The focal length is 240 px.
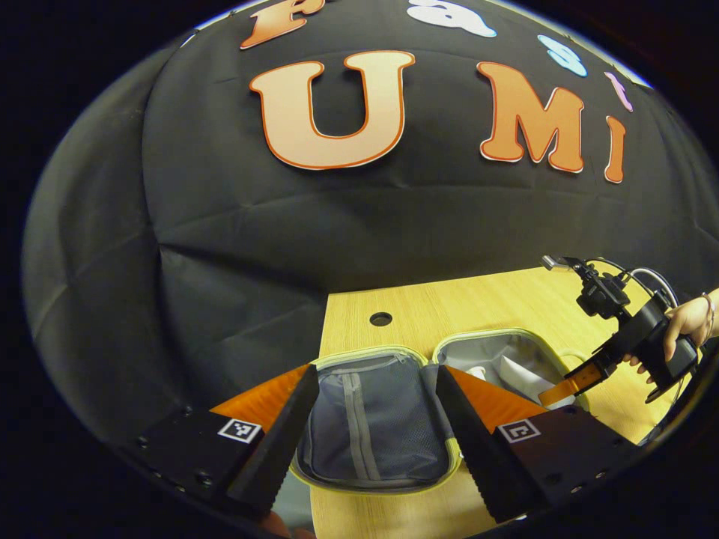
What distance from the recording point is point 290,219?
533 millimetres

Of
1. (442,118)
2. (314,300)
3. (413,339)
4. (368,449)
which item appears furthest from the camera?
(314,300)

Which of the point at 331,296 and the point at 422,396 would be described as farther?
the point at 331,296

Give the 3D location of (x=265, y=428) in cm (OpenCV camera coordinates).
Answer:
(-4.1, 7.4, 7.3)

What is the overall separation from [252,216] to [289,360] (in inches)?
20.88

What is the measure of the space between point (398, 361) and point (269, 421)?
36.2 cm

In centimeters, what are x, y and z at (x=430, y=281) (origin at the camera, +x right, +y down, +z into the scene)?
(21.6, 4.3, 70.8)

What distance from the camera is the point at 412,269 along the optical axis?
0.663 metres

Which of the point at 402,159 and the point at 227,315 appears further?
the point at 227,315

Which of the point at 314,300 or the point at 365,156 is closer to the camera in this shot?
the point at 365,156

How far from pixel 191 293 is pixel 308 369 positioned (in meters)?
0.595

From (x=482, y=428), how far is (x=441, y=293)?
2.088 feet

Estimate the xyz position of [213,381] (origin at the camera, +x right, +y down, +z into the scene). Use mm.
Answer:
(-478, 401, 588)

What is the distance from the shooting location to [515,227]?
548 millimetres

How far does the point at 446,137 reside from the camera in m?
0.400

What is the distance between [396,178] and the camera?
0.478 metres

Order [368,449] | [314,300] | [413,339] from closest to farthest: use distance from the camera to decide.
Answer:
[368,449], [413,339], [314,300]

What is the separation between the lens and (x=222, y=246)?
0.540 metres

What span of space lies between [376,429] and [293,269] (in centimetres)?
48.3

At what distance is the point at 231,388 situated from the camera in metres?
0.626

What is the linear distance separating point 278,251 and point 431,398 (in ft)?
1.644

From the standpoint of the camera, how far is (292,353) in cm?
73.0

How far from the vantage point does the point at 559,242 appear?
557mm
